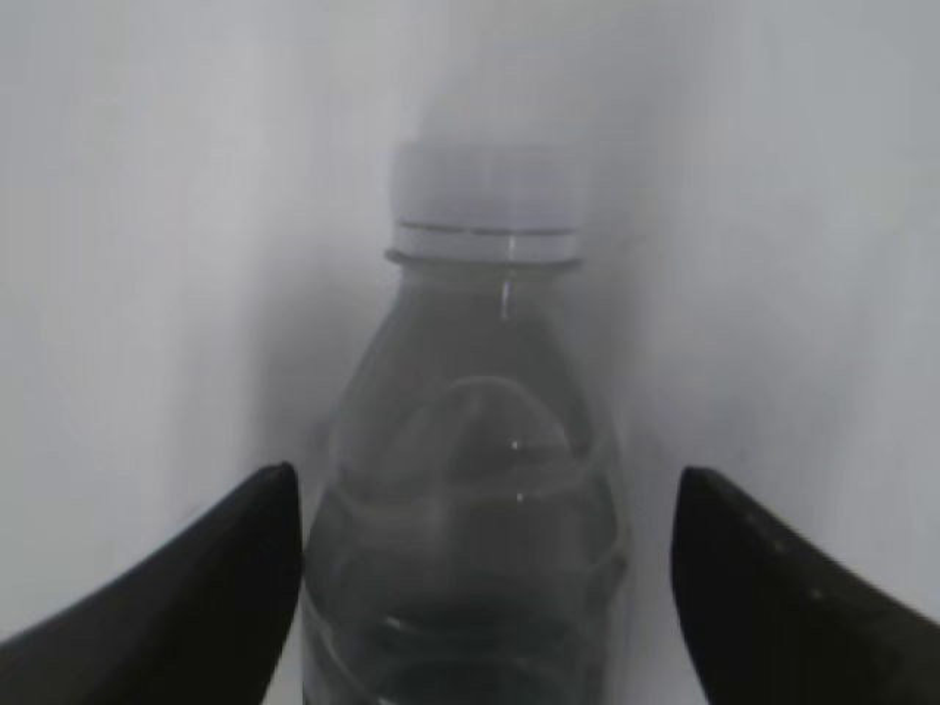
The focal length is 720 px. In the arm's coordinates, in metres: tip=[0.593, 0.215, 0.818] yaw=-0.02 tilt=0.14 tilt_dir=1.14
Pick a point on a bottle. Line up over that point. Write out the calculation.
Bottle: pixel (464, 573)
Going straight down, the gripper lands at: (474, 454)
Gap right in the picture ≈ -0.002 m
Gap up in the picture ≈ -0.025 m
Picture right, in the arm's axes = (cos(yaw), sin(yaw)) = (cos(-0.02), sin(-0.02)) = (1.000, -0.020)
Picture up, in the arm's axes = (-sin(yaw), cos(yaw)) = (0.020, 1.000)
Move = gap right × picture right + gap up × picture up = -0.002 × (1.000, -0.020) + (-0.025) × (0.020, 1.000) = (-0.003, -0.025) m
Target = tip + move = (0.593, 0.215) + (-0.003, -0.025) = (0.590, 0.190) m
Length of the move = √((-0.003)² + (-0.025)²) = 0.025 m
Lined up already (within 0.02 m)? 0.025 ≥ 0.02, so no
